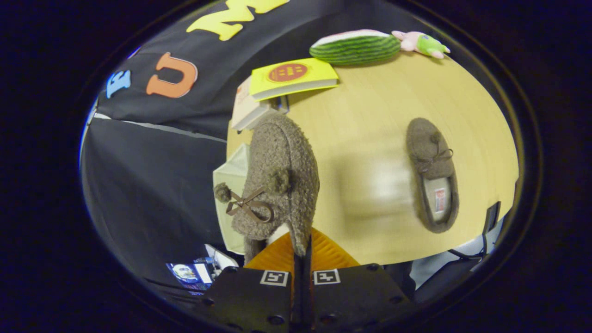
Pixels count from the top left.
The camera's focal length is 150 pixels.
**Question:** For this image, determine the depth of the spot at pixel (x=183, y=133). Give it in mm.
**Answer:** 798 millimeters

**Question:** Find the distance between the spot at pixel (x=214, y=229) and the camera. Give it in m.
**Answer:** 0.955 meters

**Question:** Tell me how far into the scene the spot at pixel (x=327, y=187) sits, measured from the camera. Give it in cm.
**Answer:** 37.8 centimeters

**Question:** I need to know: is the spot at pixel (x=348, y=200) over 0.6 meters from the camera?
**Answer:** No

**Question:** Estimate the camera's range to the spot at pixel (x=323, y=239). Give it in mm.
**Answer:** 115 millimeters

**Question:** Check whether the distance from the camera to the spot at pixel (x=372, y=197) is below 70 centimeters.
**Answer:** Yes

